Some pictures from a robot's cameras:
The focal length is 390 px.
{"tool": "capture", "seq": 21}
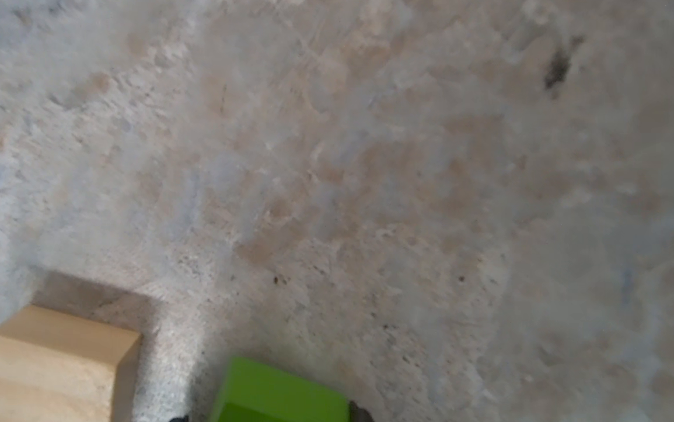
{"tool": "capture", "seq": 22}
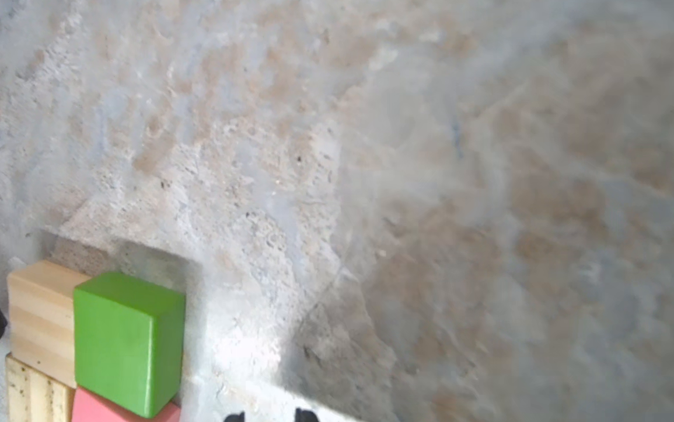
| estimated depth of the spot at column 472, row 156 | 3.5 in |
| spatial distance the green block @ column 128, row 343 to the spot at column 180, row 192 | 1.6 in |
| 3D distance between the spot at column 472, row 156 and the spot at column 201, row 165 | 2.6 in |
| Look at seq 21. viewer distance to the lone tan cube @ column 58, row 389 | 3.1 in |
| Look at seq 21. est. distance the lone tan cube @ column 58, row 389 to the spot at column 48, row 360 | 0.3 in |
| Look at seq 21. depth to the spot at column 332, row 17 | 3.2 in |
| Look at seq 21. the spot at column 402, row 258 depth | 3.7 in |
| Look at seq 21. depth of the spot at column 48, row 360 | 3.0 in |
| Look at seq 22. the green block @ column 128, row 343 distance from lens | 3.9 in |
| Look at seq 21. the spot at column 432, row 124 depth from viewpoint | 3.5 in |
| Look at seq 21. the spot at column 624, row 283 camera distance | 3.9 in |
